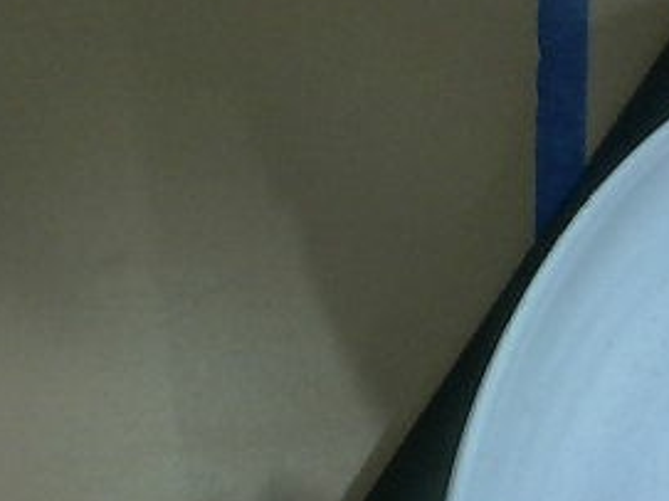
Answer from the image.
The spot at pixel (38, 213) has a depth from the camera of 7.7 inches.
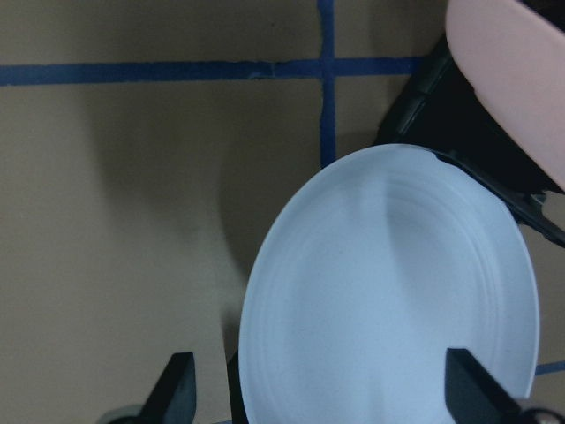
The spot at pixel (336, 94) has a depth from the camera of 9.5 inches.
